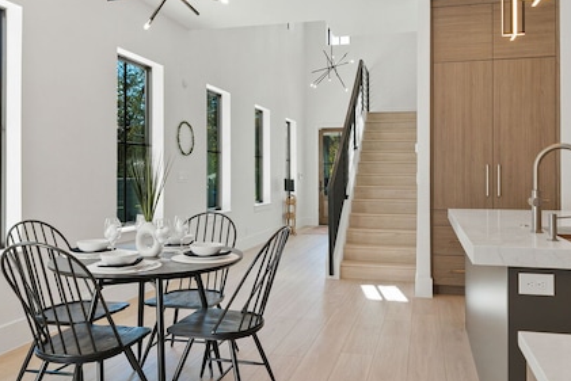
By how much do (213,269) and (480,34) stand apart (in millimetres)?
3899

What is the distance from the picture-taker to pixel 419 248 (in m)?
5.33

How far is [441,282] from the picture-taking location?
531 centimetres

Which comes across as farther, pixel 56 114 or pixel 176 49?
pixel 176 49

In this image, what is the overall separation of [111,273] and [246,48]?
634 cm

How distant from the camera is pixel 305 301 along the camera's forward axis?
16.5ft

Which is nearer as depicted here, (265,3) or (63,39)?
(63,39)

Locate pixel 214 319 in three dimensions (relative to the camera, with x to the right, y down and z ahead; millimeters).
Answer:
(-383, 701, 2835)

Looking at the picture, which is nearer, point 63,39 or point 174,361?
point 174,361

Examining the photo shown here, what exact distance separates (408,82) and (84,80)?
773 centimetres

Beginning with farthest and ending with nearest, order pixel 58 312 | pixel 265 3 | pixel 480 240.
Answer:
pixel 265 3 → pixel 58 312 → pixel 480 240

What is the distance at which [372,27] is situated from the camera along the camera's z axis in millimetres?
6374

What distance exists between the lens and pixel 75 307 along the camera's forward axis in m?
3.14

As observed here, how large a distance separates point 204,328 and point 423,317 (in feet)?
8.03

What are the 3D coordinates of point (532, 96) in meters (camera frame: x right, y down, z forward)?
(2.45, -0.93, 4.98)

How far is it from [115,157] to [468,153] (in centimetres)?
350

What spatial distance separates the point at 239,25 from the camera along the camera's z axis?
6125mm

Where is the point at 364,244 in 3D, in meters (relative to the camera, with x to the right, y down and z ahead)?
(0.99, 0.67, 6.42)

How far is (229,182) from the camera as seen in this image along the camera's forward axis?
25.3 ft

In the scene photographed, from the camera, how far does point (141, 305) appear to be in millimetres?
3145

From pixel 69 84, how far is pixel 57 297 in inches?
68.7

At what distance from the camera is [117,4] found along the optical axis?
4.89 meters

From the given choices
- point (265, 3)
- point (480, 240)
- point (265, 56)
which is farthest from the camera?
point (265, 56)
